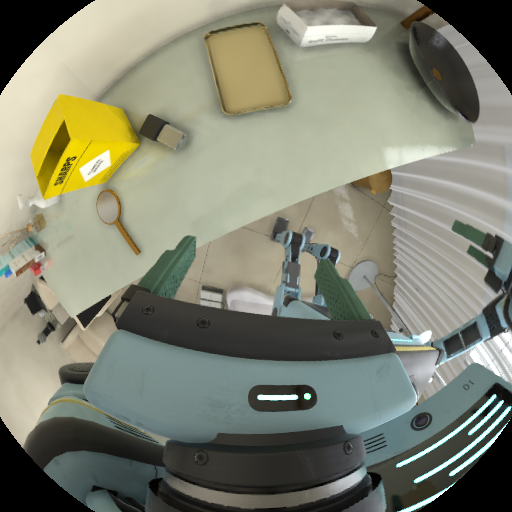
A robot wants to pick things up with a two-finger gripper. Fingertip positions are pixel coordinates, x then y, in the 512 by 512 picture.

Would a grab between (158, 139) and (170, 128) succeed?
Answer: No

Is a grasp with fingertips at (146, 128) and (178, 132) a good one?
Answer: No

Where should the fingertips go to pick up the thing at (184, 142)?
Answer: [[158, 148], [175, 120]]

